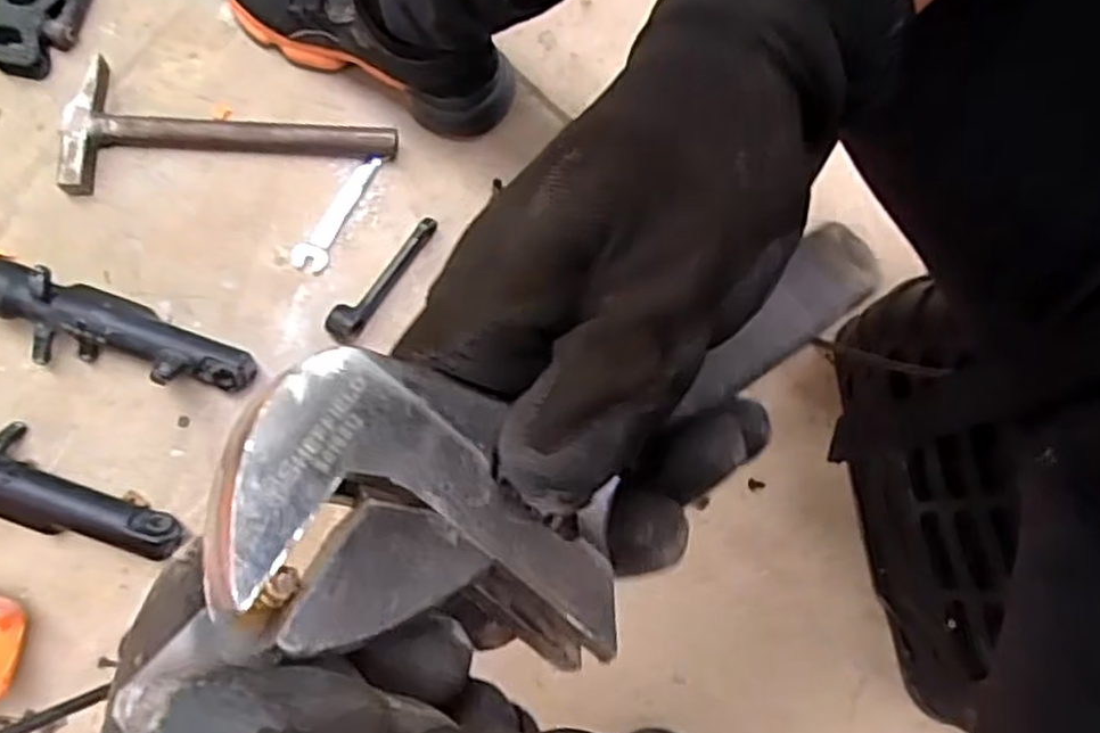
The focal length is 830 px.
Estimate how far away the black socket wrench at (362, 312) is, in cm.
67.8
